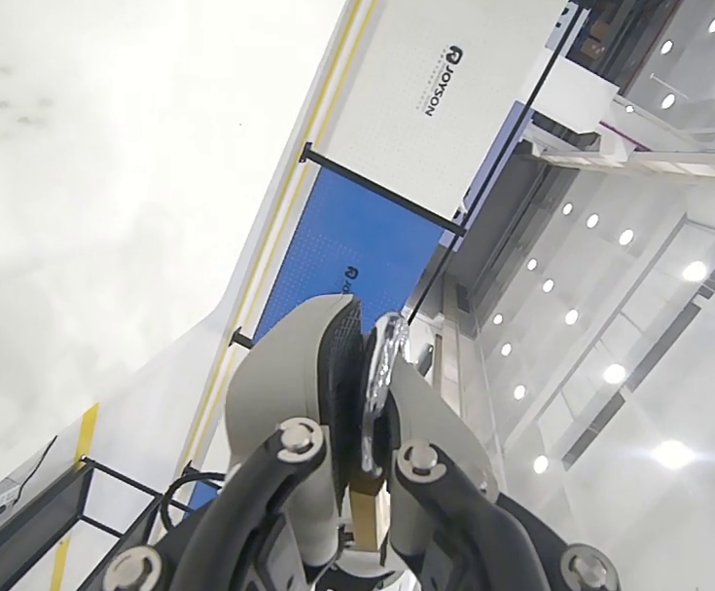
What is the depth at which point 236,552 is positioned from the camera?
0.232ft

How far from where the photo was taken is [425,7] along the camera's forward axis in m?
2.76

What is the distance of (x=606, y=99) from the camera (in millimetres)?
5634

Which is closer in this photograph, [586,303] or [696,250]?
[696,250]

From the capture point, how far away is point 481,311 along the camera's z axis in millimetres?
8501

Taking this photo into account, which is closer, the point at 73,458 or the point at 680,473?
the point at 73,458

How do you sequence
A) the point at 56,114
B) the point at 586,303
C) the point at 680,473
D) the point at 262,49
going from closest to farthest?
1. the point at 56,114
2. the point at 262,49
3. the point at 680,473
4. the point at 586,303

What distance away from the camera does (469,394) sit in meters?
7.27

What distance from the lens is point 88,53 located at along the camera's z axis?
0.23 meters

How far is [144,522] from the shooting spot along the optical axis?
196.3 centimetres

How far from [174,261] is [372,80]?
2815 mm

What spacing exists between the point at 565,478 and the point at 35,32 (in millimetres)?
6278

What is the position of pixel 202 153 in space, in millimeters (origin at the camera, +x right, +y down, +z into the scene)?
(-127, -116, 398)

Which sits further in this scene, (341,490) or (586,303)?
(586,303)

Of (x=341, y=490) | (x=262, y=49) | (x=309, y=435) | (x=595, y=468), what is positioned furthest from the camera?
(x=595, y=468)

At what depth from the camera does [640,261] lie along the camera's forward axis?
5.72 metres

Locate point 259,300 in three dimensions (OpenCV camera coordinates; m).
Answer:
(-0.720, 0.038, 3.465)

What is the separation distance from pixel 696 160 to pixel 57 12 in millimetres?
5958

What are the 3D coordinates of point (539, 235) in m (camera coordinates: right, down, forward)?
(3.076, -1.019, 7.893)

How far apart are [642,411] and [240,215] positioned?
5.52m

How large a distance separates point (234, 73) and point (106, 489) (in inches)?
104.31

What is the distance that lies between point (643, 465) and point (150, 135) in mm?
5569

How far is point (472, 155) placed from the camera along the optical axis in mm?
2919
